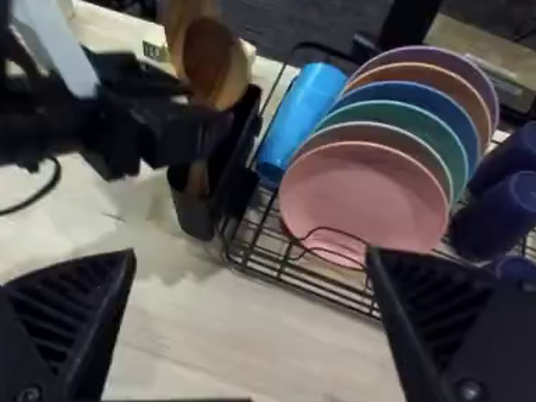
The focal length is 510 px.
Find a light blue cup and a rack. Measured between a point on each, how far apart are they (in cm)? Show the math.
Light blue cup: at (313, 92), depth ≈ 60.6 cm
Rack: at (267, 254), depth ≈ 59.9 cm
Offset in the image plane ≈ 19.9 cm
Depth offset = 60.6 - 59.9 = 0.7 cm
Total distance = √(offset in the image plane² + depth offset²) = √(19.9² + 0.7²) = 19.9 cm
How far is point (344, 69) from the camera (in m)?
1.950
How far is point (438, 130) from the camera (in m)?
0.504
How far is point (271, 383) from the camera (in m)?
0.529
